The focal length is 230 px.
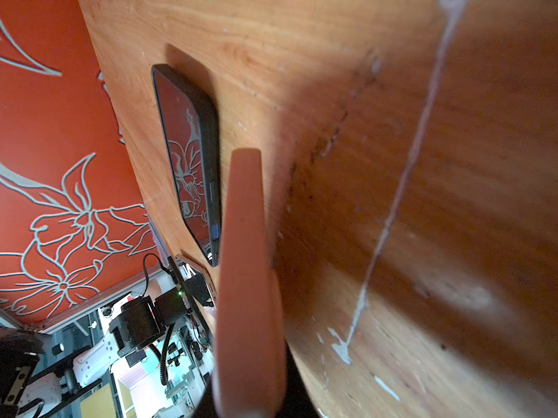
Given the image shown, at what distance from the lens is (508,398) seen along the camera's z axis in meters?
0.07

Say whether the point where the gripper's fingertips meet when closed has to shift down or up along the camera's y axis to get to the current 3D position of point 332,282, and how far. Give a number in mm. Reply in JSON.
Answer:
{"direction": "up", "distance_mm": 19}

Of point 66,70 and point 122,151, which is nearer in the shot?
point 66,70

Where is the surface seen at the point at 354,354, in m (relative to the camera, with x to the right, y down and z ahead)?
(0.033, 0.060, 0.109)

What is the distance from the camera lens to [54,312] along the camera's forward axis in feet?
2.16

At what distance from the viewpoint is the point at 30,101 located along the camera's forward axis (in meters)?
0.39

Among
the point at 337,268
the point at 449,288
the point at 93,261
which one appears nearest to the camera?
the point at 449,288

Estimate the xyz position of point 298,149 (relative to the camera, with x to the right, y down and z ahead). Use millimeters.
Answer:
(7, -21, 89)

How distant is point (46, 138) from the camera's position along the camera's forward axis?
438 mm

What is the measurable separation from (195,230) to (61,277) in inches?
27.36

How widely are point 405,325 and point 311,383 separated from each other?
0.10 m

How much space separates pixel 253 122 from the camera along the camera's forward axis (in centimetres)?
10.4

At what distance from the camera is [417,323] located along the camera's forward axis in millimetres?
79

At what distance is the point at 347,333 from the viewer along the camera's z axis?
0.354 ft

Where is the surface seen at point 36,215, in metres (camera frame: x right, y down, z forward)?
(-0.574, 0.015, 0.494)

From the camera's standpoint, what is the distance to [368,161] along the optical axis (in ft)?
0.23

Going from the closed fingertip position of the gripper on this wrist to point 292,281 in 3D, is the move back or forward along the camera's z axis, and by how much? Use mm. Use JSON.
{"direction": "forward", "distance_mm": 35}

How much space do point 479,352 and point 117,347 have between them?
56.8cm

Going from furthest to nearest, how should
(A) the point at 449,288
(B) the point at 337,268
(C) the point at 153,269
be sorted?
(C) the point at 153,269 → (B) the point at 337,268 → (A) the point at 449,288

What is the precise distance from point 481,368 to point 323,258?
0.05m

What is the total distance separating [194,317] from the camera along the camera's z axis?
1.655ft

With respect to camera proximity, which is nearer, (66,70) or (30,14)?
(30,14)

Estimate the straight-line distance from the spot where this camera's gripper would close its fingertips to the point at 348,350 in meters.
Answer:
0.05

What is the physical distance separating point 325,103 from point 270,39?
0.101 ft

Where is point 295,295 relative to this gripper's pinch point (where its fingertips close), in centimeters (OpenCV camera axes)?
(2.0, -0.4, 3.7)

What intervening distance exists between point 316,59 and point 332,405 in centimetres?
16.8
